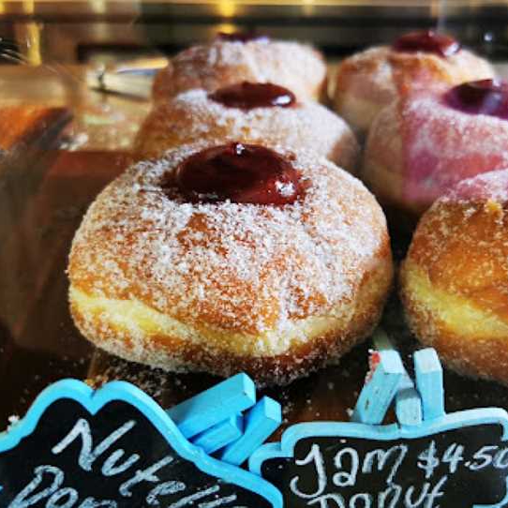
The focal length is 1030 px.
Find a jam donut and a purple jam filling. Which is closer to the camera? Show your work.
Jam donut: pixel (231, 263), depth ≈ 29.3 cm
Purple jam filling: pixel (495, 101), depth ≈ 38.0 cm
Comparison: 29.3 < 38.0
Closer to the camera: jam donut
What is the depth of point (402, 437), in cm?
25.7
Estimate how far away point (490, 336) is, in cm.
29.9
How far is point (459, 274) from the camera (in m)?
0.303
